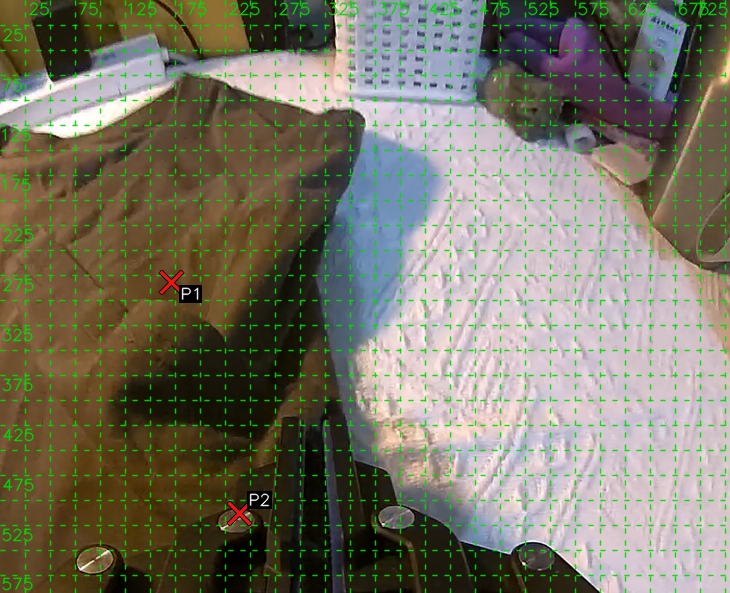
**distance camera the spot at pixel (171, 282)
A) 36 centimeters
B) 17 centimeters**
B

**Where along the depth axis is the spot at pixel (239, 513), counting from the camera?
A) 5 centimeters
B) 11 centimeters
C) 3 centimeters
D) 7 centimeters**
D

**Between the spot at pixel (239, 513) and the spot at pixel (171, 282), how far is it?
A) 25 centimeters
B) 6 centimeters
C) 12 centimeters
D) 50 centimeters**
C

